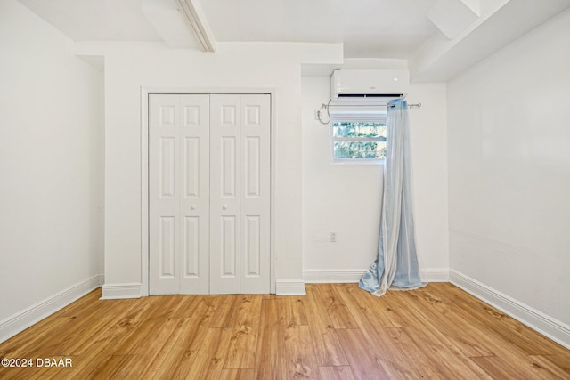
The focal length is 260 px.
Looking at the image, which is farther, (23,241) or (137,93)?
(137,93)

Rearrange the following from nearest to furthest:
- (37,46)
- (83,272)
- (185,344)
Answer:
(185,344) < (37,46) < (83,272)

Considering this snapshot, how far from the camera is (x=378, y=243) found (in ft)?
9.70

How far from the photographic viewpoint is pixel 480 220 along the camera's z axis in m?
2.55

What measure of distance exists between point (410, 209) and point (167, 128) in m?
2.68

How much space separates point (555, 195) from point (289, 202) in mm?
2045

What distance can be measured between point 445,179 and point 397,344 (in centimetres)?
203

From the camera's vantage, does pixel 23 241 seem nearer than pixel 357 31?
Yes

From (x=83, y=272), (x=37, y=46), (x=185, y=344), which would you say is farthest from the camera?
(x=83, y=272)

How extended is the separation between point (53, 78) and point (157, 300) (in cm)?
221

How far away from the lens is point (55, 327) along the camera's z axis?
2051 millimetres

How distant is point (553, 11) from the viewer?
71.1 inches

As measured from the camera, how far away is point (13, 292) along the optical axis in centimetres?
198

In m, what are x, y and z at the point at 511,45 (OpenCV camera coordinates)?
(1.89, -1.20, 2.20)

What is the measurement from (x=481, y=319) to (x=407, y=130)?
6.17ft

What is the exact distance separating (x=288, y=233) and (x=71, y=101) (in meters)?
2.45

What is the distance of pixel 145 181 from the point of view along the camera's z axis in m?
2.64

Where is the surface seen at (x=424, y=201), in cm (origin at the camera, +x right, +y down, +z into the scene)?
(162, 13, 306)

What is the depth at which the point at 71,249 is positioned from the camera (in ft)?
8.29

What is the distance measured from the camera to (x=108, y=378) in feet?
4.96

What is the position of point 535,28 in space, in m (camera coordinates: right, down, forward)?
(1.90, -1.22, 2.00)

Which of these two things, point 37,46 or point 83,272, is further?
point 83,272

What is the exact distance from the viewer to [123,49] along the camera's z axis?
262 centimetres
